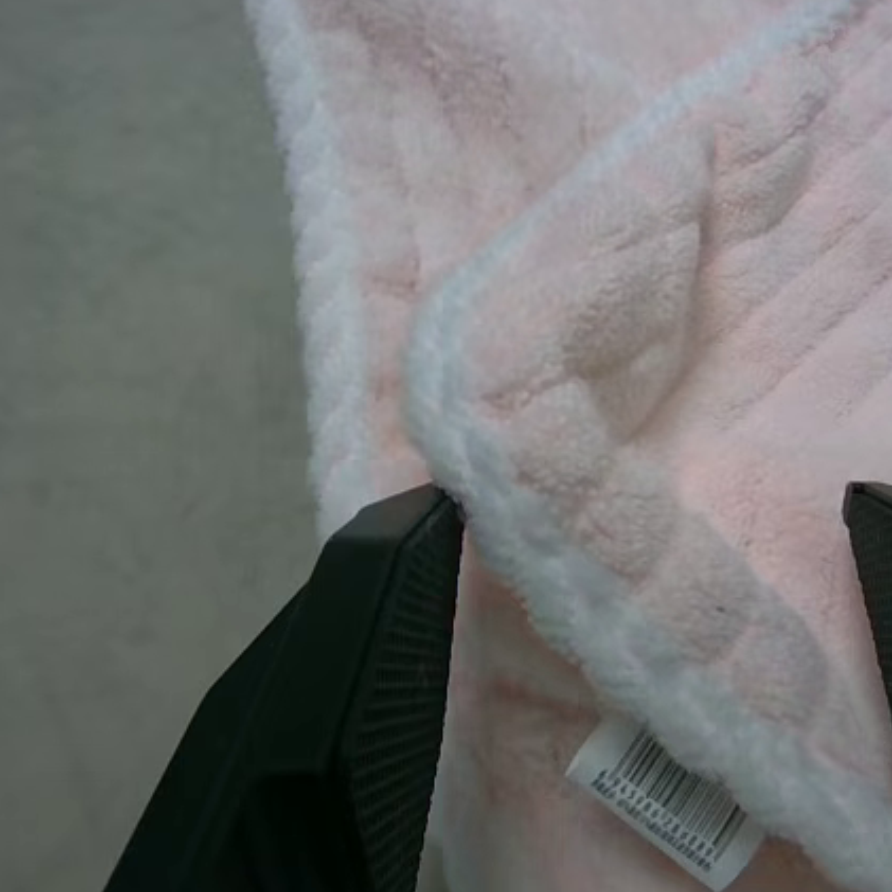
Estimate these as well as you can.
How far from the camera would you say the barcode label is?
A) 2.7 centimetres B) 16.5 centimetres C) 4.9 centimetres D) 9.0 centimetres
D) 9.0 centimetres

How long is the barcode label at its longest point?
A) 1.2 centimetres B) 2.2 centimetres
B) 2.2 centimetres

